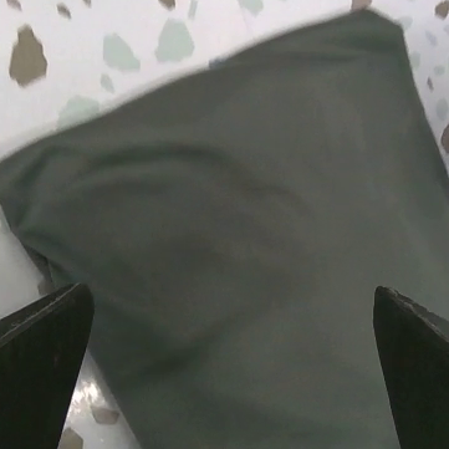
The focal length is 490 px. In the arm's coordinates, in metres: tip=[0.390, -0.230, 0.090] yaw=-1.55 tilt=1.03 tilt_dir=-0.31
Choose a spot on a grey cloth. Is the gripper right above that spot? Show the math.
Grey cloth: pixel (234, 212)
Spot straight below the gripper: (164, 289)
Error right in the image: about 0.033 m
Error up in the image: about 0.034 m
Image right, in the arm's axes = (cos(yaw), sin(yaw)) = (cos(-1.55), sin(-1.55)) = (0.021, -1.000)
Image up, in the arm's axes = (-sin(yaw), cos(yaw)) = (1.000, 0.021)
Move = error right * image right + error up * image up = 0.033 * (0.021, -1.000) + 0.034 * (1.000, 0.021) = (0.035, -0.032) m
New position = tip + move = (0.390, -0.230) + (0.035, -0.032) = (0.425, -0.262) m
Distance to move = sqrt(0.035^2 + (-0.032)^2) = 0.047 m
Lined up (within 0.02 m)? 0.047 >= 0.02, so no
